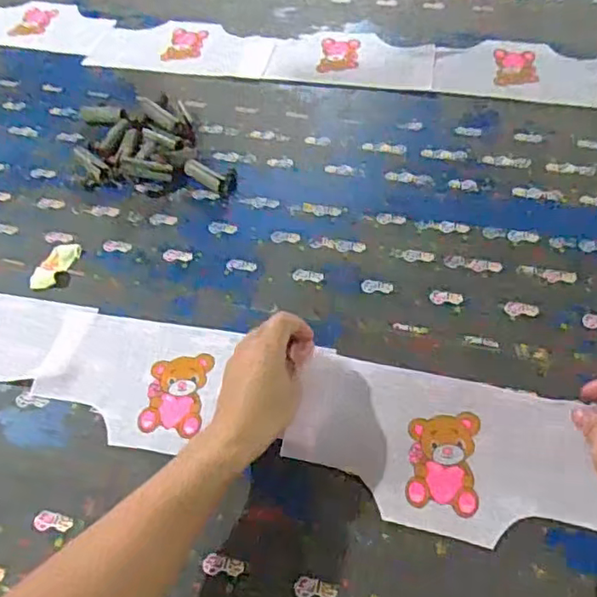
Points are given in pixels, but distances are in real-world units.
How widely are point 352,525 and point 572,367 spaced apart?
26.2 cm

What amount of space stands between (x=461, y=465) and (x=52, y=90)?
77.6 cm

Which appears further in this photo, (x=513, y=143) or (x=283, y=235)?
(x=513, y=143)

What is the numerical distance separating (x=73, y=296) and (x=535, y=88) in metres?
0.66

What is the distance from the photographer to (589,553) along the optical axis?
466mm

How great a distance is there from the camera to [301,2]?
0.97 m

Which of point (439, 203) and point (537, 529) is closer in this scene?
point (537, 529)

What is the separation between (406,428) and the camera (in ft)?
1.72

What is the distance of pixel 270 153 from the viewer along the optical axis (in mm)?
767

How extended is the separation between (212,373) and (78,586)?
0.817 feet

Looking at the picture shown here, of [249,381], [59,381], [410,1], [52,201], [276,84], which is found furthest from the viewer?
[410,1]

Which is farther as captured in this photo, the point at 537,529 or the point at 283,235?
the point at 283,235

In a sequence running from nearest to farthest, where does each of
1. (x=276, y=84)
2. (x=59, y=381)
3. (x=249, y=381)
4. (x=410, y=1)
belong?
(x=249, y=381), (x=59, y=381), (x=276, y=84), (x=410, y=1)

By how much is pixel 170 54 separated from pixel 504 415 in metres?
0.72

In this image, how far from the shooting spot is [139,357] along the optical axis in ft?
1.93

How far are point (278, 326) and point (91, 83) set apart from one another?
0.59 m

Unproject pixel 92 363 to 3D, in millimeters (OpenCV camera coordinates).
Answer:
(-211, 66, 596)

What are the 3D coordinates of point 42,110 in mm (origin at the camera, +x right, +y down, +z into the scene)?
(-375, -274, 853)

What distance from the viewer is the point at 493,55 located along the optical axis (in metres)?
0.84

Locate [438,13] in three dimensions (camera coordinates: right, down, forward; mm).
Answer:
(223, -454, 928)

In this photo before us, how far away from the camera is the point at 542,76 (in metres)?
0.81

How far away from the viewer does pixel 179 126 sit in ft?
2.60

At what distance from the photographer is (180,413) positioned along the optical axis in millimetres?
558
